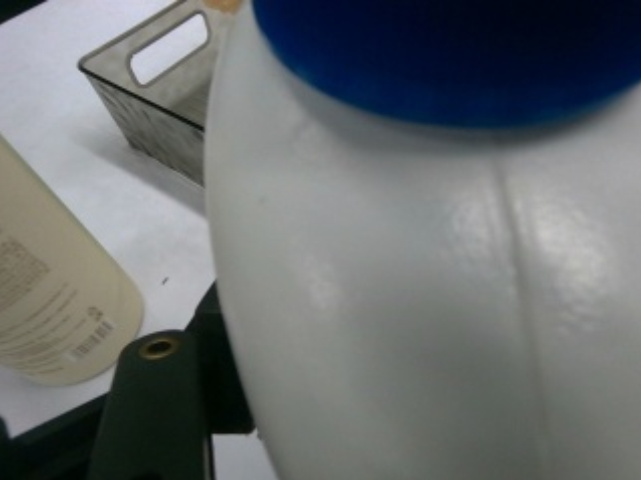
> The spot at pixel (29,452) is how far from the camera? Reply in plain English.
It's roughly 0.067 m from the lens.
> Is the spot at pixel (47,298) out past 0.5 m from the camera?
No.
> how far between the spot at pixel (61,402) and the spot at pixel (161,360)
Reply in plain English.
roughly 0.240 m
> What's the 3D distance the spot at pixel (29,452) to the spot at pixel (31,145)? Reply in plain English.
It comes to 0.397 m.
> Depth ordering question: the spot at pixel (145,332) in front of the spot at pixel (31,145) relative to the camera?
Yes.
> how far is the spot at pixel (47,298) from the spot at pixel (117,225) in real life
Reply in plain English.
approx 0.132 m
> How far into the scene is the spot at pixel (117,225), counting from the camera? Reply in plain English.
About 0.333 m from the camera.
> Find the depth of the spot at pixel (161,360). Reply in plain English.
The spot at pixel (161,360) sits about 0.073 m away.
